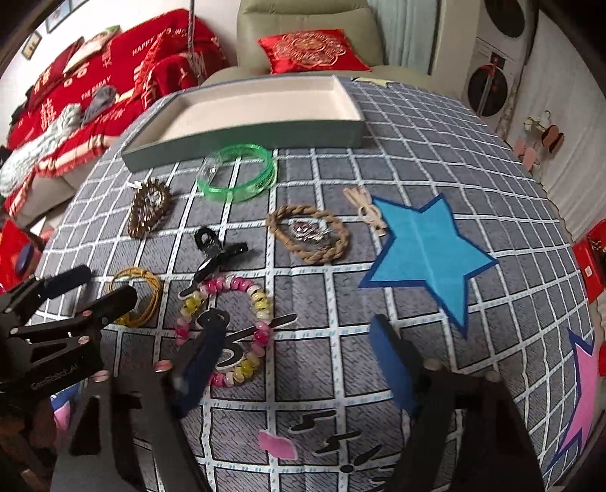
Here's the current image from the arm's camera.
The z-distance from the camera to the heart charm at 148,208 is 18.3 cm.
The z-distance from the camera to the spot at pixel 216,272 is 15.5 cm.
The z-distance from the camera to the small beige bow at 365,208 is 18.2 cm.
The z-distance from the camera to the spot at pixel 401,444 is 9.2 cm.
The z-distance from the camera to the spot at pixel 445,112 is 31.7 cm.
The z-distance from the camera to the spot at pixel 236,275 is 15.6 cm.
